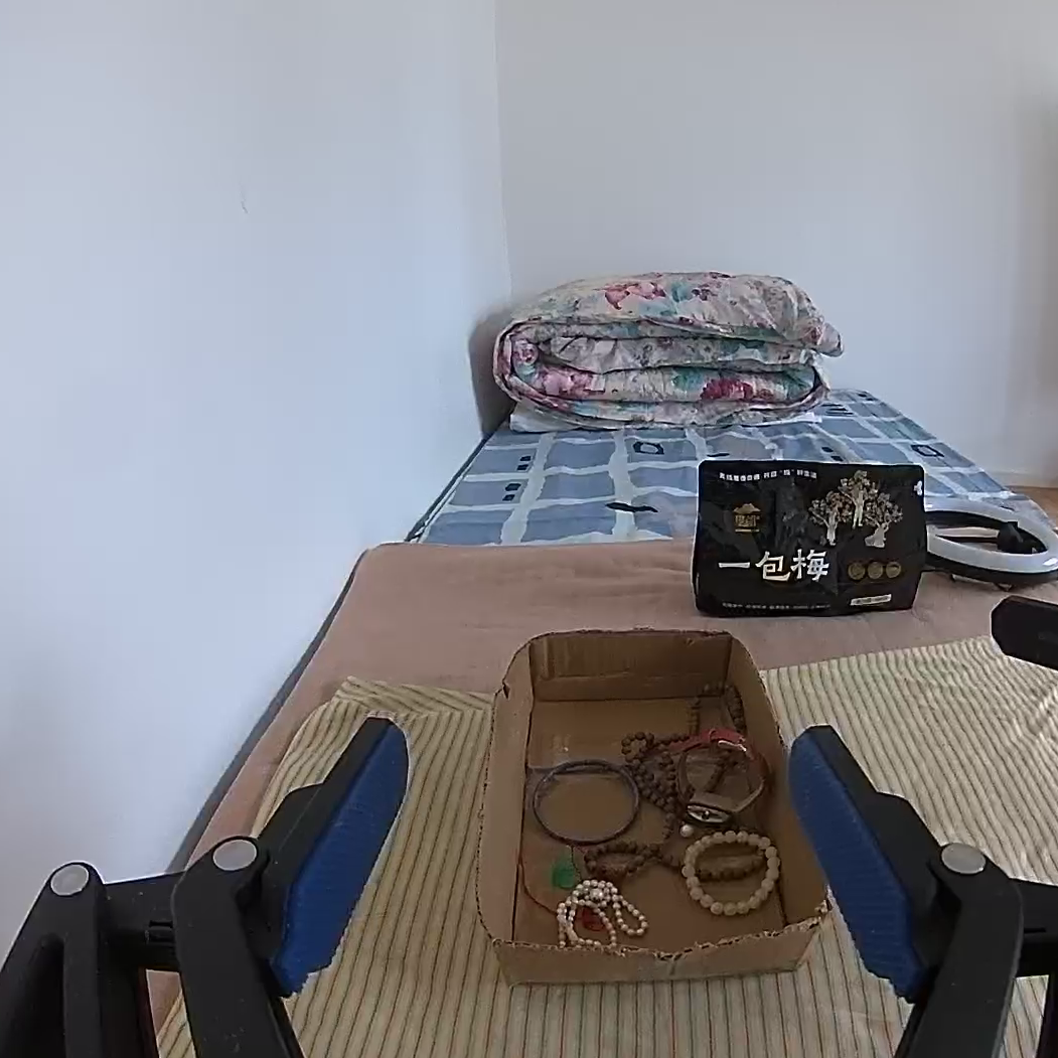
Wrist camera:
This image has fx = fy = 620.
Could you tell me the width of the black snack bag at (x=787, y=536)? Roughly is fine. 15 centimetres
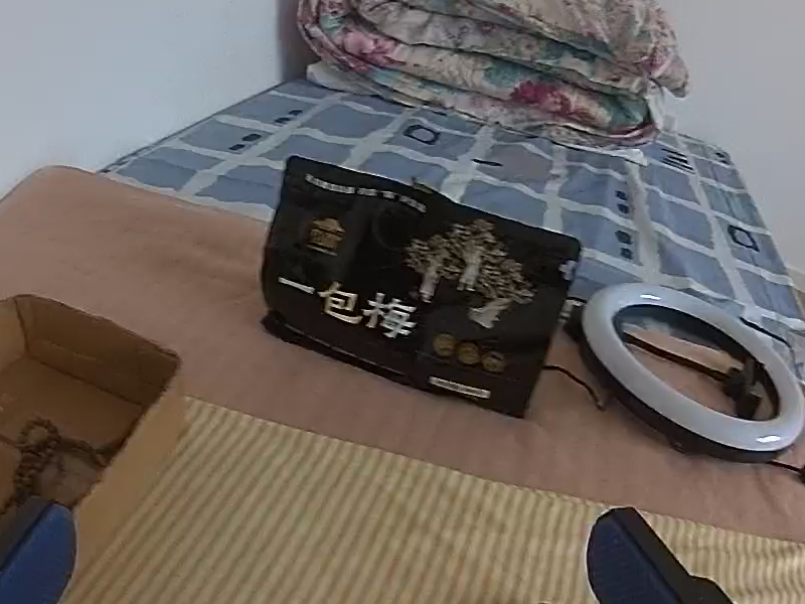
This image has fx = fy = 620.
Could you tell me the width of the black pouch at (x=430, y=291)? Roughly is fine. 15 centimetres
